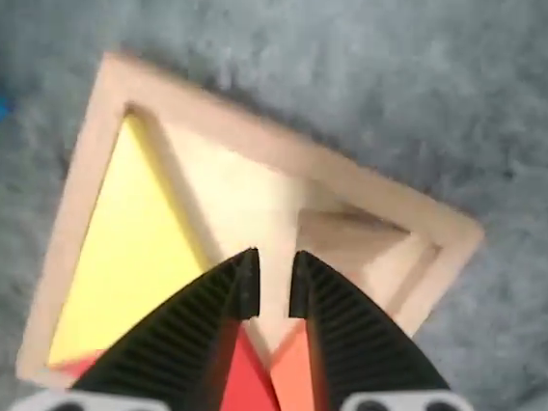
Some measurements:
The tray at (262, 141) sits 122mm from the camera.
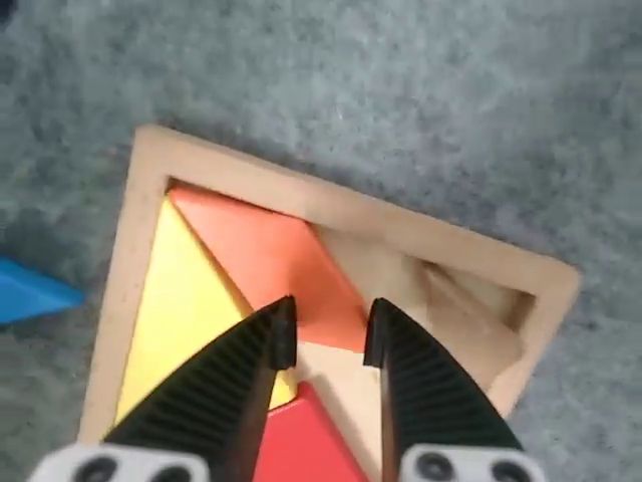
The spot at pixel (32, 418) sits 147mm from the camera.
